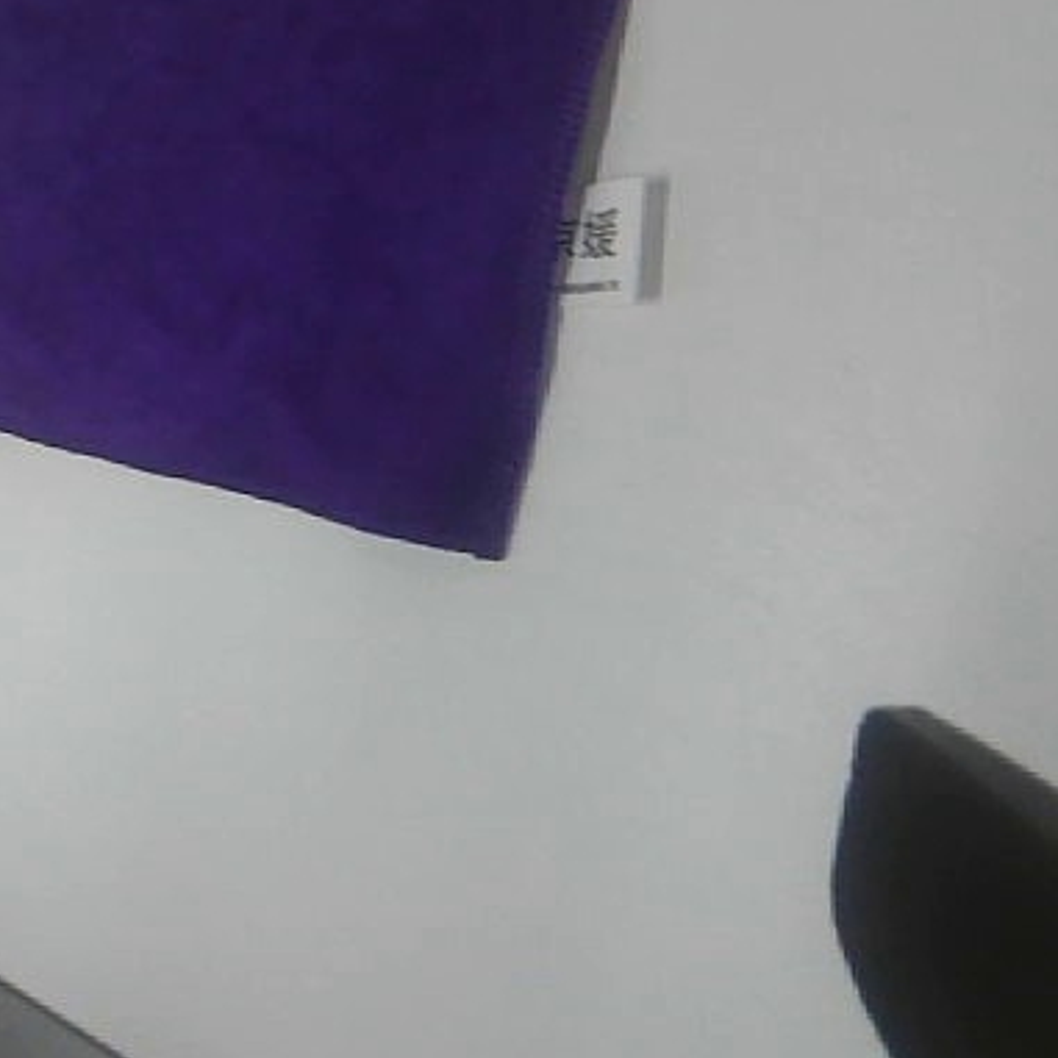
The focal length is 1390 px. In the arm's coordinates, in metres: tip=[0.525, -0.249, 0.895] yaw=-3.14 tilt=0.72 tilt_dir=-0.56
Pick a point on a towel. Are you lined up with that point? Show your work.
Towel: pixel (168, 148)
Going straight down, the gripper lands at: (821, 639)
Gap right in the image: about -0.156 m
Gap up in the image: about 0.103 m
Image right, in the arm's axes = (cos(yaw), sin(yaw)) = (cos(-3.14), sin(-3.14)) = (-1.000, -0.002)
Image up, in the arm's axes = (-sin(yaw), cos(yaw)) = (0.002, -1.000)
Move = gap right * image right + gap up * image up = -0.156 * (-1.000, -0.002) + 0.103 * (0.002, -1.000) = (0.156, -0.103) m
Target = tip + move = (0.525, -0.249) + (0.156, -0.103) = (0.681, -0.352) m
Length of the move = sqrt(0.156^2 + (-0.103)^2) = 0.187 m
Lined up (within 0.02 m)? 0.187 >= 0.02, so no
